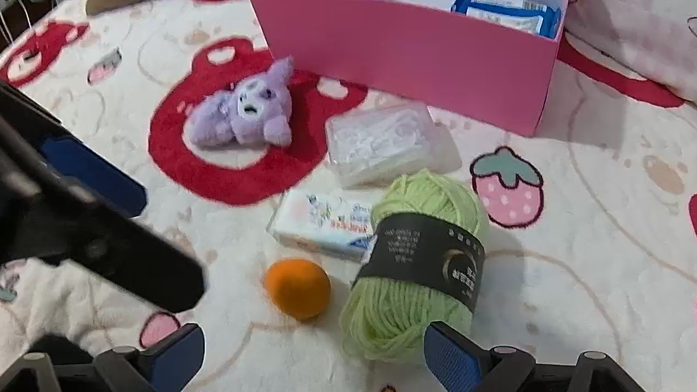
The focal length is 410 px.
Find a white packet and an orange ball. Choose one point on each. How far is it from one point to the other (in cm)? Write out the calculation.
White packet: pixel (325, 224), depth ≈ 26.6 cm
Orange ball: pixel (297, 295), depth ≈ 23.8 cm
Difference in the image plane ≈ 4.5 cm
Depth difference = 26.6 - 23.8 = 2.8 cm
Total distance = √(difference in the image plane² + depth difference²) = √(4.5² + 2.8²) = 5.3 cm
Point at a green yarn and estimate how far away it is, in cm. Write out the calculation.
Position in the image: (418, 262)
Edges: (367, 256), (479, 291)
Apparent size = √((479 - 367)² + (291 - 256)²) = 117 px
Actual size ≈ 6.0 cm
Distance from the camera = focal length · actual size / apparent size = 410 · 6.0 / 117 = 21.0 cm
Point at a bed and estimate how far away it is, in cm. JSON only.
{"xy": [622, 295], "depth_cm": 20.5}
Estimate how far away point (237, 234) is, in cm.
29.5
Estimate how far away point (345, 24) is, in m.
0.29
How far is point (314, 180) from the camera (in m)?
0.31
